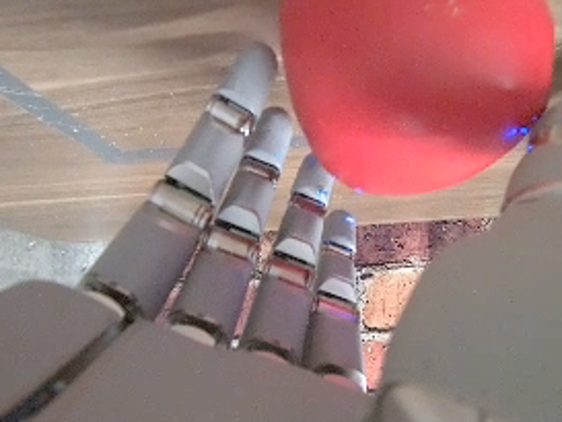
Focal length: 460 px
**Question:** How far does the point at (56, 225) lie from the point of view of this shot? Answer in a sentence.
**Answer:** The image puts the point at (56, 225) at a depth of 51 centimeters.

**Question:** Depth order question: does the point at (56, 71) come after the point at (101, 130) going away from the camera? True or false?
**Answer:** False

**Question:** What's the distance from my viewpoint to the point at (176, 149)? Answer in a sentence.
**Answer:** From where the picture was taken, the point at (176, 149) is about 31 centimeters away.

